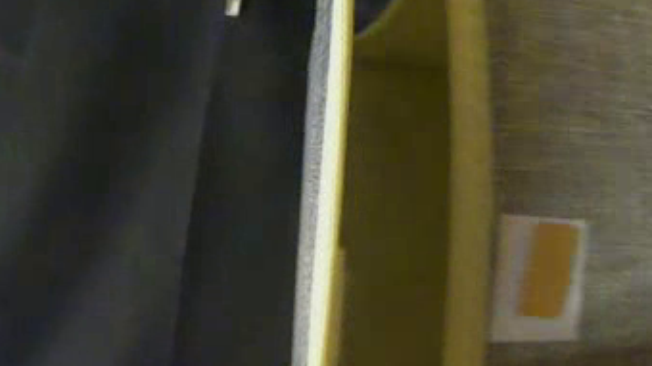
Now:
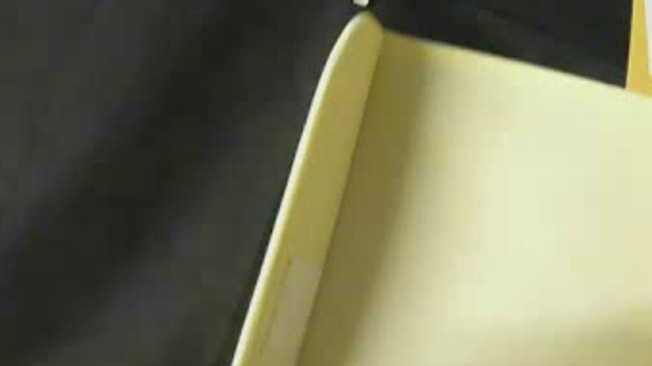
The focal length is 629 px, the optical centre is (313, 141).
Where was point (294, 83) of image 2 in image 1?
[190, 90]
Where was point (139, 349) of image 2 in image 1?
[115, 339]
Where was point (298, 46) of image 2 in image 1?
[189, 59]
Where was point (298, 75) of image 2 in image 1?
[193, 82]
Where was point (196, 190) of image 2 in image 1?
[132, 199]
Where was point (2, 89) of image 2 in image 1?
out of view
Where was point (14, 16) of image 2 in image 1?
out of view
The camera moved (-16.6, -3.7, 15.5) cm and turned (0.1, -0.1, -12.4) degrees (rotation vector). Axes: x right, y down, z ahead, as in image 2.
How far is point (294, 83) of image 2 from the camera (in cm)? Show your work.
Match in image 1: (190, 90)
Lens distortion: too large to triangulate
Depth ~ 99.8 cm
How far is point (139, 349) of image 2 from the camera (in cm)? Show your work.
Match in image 1: (115, 339)
Lens distortion: too large to triangulate
Depth ~ 87.2 cm
